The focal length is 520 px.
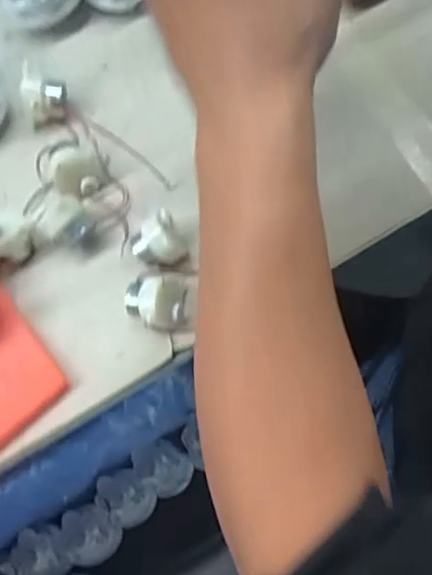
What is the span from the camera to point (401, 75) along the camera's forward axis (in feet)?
1.283

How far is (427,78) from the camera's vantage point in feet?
1.276

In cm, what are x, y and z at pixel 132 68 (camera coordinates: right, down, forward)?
(-5.5, -15.6, 40.8)

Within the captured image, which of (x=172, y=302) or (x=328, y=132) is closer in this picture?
(x=172, y=302)

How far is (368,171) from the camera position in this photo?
0.373 m

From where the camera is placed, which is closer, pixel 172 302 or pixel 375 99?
pixel 172 302

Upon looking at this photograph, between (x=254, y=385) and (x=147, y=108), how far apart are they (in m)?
0.251

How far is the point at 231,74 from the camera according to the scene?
217 millimetres

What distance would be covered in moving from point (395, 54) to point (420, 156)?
84 millimetres

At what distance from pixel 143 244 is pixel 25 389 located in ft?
0.381

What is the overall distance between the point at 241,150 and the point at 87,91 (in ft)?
0.762

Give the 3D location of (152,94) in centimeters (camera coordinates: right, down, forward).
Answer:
(-4.0, -13.6, 39.9)

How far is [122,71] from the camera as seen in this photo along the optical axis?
1.353 ft

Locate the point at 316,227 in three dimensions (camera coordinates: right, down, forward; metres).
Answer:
(0.045, -0.026, 0.225)

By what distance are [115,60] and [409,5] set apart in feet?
0.743

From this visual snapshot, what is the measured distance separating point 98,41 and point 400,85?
227 millimetres

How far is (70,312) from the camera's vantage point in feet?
1.197

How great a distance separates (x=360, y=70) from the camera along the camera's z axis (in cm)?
39.0

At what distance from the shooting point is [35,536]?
24.79 inches

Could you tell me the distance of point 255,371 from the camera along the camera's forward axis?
22.7 cm
